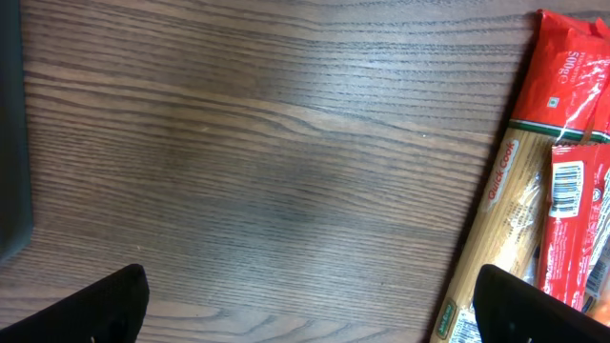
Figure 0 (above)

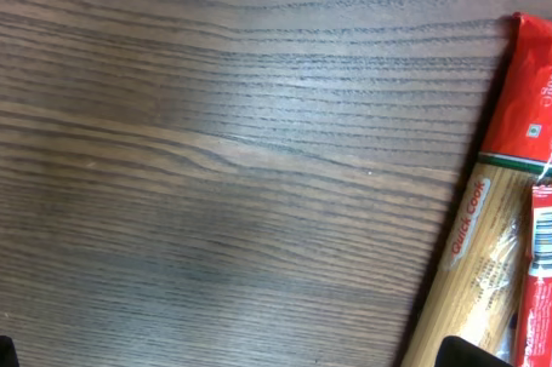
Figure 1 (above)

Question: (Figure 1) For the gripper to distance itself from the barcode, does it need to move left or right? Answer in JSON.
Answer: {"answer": "left"}

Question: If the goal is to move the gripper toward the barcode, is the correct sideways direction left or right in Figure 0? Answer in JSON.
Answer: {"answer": "right"}

